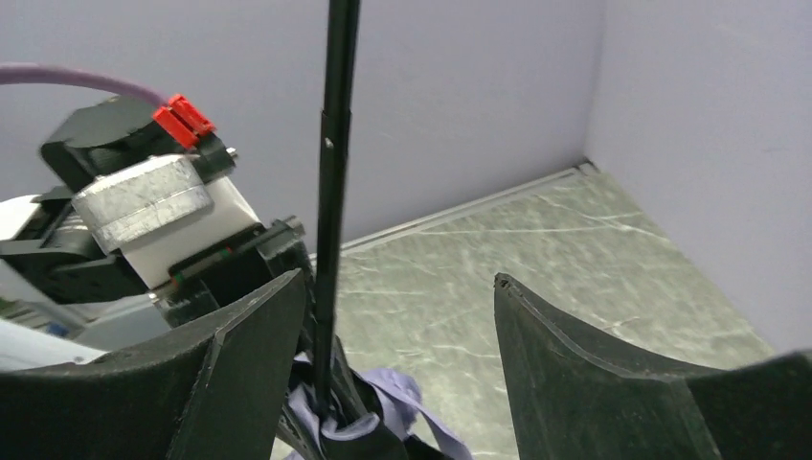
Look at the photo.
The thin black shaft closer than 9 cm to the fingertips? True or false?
True
